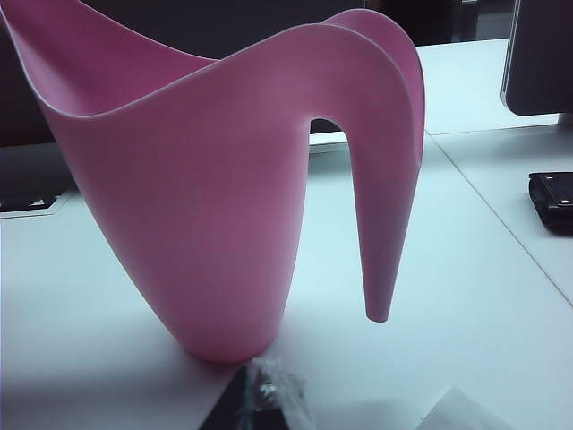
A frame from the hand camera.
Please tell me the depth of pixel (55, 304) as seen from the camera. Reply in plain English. The z-distance from the camera to pixel (55, 304) is 35.5 cm.
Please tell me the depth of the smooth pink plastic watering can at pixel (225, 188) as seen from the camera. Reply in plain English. The z-distance from the camera to the smooth pink plastic watering can at pixel (225, 188) is 18.6 cm.
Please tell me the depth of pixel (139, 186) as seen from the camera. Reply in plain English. The z-distance from the camera to pixel (139, 186) is 18.0 cm.
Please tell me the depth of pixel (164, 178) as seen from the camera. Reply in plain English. The z-distance from the camera to pixel (164, 178) is 17.7 cm.
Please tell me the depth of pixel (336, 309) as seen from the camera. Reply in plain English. The z-distance from the camera to pixel (336, 309) is 31.9 cm.
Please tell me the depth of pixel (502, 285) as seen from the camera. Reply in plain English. The z-distance from the camera to pixel (502, 285) is 32.6 cm.
